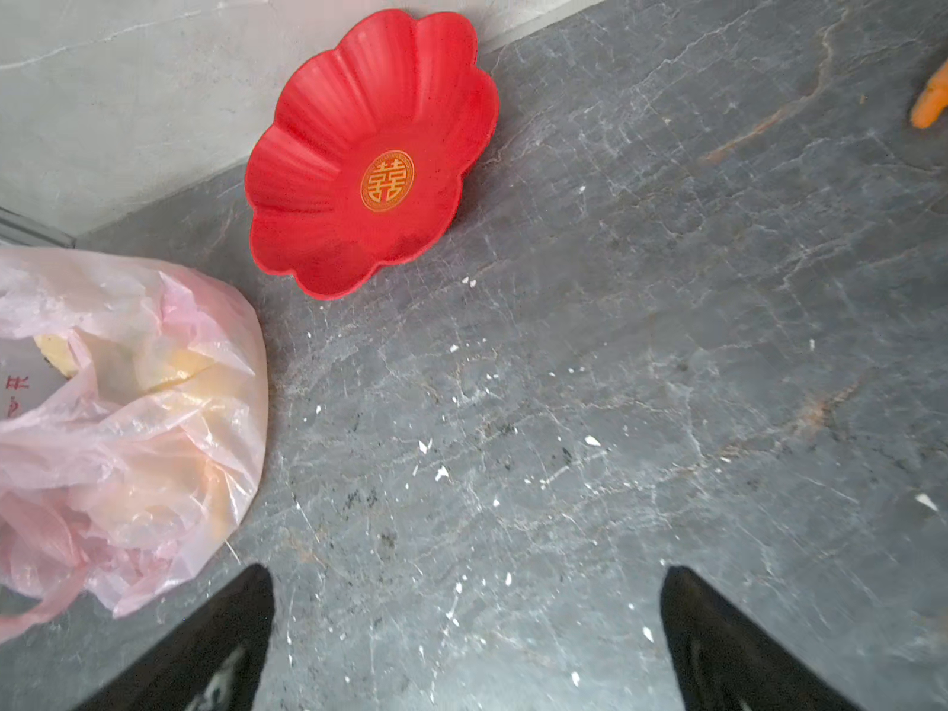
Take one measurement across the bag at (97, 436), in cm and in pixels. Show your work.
Physical span ~ 27.5 cm
Edge pixels: (97, 253), (97, 598)
Apparent span = 598 - 253 = 345 px
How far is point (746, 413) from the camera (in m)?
0.236
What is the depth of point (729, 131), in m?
0.276
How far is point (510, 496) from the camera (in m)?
0.275
